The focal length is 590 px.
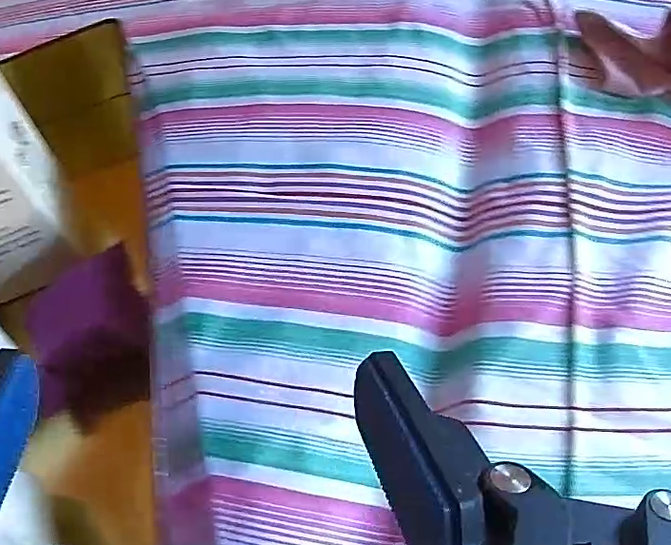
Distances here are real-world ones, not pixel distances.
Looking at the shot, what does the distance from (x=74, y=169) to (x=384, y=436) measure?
245 mm

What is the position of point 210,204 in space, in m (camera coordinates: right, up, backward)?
(-0.056, 0.031, -0.258)

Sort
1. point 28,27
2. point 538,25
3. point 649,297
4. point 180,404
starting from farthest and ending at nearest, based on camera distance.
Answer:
1. point 28,27
2. point 538,25
3. point 649,297
4. point 180,404

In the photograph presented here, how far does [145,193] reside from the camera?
197 millimetres

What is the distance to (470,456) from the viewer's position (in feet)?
0.29

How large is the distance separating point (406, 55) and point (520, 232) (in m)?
0.12

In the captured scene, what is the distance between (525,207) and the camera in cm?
23.7

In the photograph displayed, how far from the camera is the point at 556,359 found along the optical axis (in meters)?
0.20

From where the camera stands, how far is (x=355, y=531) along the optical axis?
184 mm

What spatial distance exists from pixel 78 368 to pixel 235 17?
0.775 ft

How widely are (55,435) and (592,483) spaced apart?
0.20m

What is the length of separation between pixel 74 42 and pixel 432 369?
23.8 cm

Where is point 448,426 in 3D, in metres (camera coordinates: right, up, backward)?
(0.020, -0.026, -0.098)

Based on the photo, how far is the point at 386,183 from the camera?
0.25 m

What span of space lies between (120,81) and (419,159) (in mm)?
167

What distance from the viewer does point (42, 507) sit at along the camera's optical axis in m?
0.17

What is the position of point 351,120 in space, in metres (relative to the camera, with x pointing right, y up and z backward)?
(0.009, 0.072, -0.273)

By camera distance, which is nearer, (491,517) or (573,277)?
(491,517)

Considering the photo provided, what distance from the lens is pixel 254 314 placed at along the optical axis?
0.747 feet

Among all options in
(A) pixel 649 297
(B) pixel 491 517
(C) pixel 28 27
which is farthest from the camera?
(C) pixel 28 27

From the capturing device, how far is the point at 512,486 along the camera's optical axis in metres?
0.08

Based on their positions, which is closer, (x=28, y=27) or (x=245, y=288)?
(x=245, y=288)
